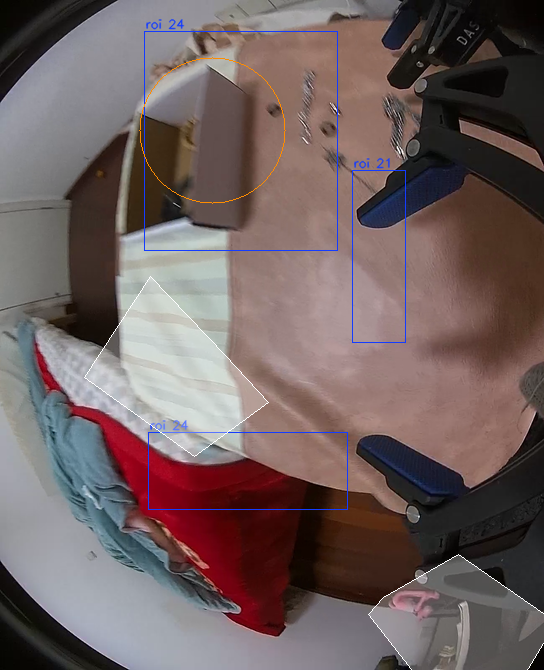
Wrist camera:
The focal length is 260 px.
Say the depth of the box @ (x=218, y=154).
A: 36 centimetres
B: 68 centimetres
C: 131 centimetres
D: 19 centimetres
D
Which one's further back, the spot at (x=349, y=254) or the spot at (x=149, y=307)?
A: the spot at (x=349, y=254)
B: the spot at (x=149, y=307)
B
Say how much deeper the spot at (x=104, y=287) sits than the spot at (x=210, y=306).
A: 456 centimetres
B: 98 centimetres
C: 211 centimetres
B
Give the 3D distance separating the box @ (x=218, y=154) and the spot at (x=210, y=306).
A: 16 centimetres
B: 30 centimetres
A
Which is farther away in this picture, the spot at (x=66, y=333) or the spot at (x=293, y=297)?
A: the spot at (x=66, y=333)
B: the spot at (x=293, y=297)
A
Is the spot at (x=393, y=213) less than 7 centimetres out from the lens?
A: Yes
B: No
B
